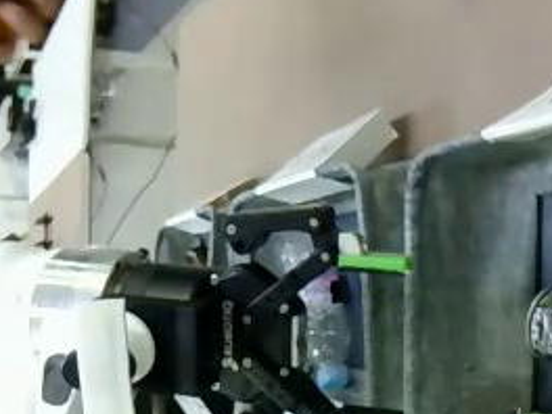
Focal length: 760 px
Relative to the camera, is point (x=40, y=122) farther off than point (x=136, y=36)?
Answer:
no
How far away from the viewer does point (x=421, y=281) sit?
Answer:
roughly 531 millimeters
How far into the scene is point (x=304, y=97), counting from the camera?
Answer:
roughly 908 millimeters
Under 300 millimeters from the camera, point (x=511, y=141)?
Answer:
no
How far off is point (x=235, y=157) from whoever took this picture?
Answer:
roughly 1091 millimeters
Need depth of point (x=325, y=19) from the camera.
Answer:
roughly 864 millimeters
